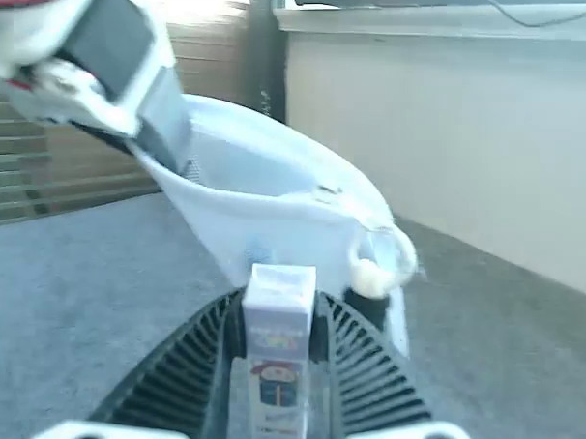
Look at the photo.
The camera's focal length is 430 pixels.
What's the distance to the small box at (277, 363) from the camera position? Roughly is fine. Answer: about 0.12 meters
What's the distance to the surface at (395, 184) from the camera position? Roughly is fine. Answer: about 0.64 meters
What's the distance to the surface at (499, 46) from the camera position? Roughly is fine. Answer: about 0.47 meters
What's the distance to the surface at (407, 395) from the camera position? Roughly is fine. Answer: about 0.09 meters
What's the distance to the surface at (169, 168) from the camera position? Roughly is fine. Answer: about 0.20 meters
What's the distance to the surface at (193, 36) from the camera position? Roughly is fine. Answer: about 0.68 meters
